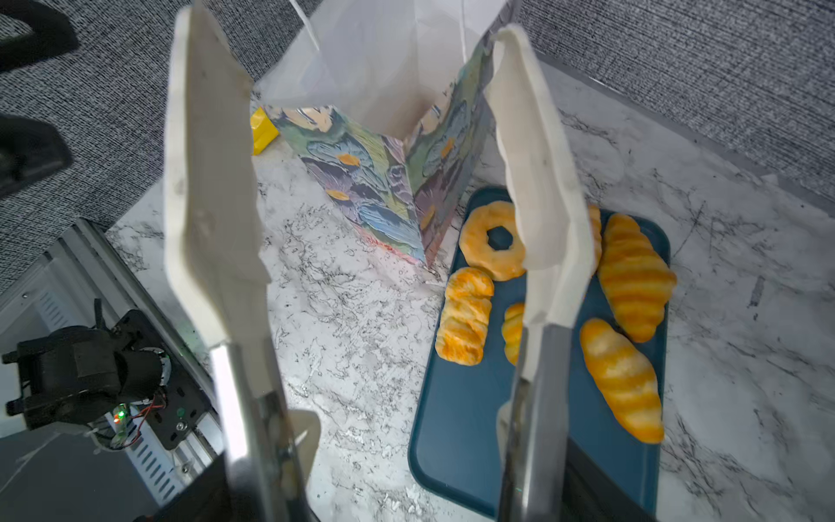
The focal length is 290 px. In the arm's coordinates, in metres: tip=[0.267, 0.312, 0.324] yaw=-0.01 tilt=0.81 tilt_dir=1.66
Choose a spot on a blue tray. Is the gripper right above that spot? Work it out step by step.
Blue tray: at (453, 446)
Spot straight below the gripper: (426, 375)
Error right in the picture ≈ 0.031 m
Error up in the picture ≈ -0.076 m
Picture right, in the arm's axes = (cos(yaw), sin(yaw)) = (cos(-0.01), sin(-0.01)) = (1.000, -0.010)
Picture up, in the arm's axes = (-sin(yaw), cos(yaw)) = (0.010, 1.000)
Move = error right · picture right + error up · picture up = 0.031 · (1.000, -0.010) + (-0.076) · (0.010, 1.000) = (0.030, -0.076) m
Target = tip + move = (0.267, 0.312) + (0.030, -0.076) = (0.297, 0.236) m
Distance to move = √(0.030² + (-0.076)²) = 0.082 m
Lined up (within 0.02 m)? 0.082 ≥ 0.02, so no
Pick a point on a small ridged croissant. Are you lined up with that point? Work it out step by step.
Small ridged croissant: at (636, 276)
Spot straight below the gripper: (426, 375)
Error right in the picture ≈ 0.251 m
Error up in the picture ≈ 0.103 m
Picture right, in the arm's axes = (cos(yaw), sin(yaw)) = (cos(-0.01), sin(-0.01)) = (1.000, -0.010)
Picture up, in the arm's axes = (-sin(yaw), cos(yaw)) = (0.010, 1.000)
Move = error right · picture right + error up · picture up = 0.251 · (1.000, -0.010) + 0.103 · (0.010, 1.000) = (0.252, 0.100) m
Target = tip + move = (0.267, 0.312) + (0.252, 0.100) = (0.519, 0.412) m
Distance to move = √(0.252² + 0.100²) = 0.271 m
Lined up (within 0.02 m)? 0.271 ≥ 0.02, so no
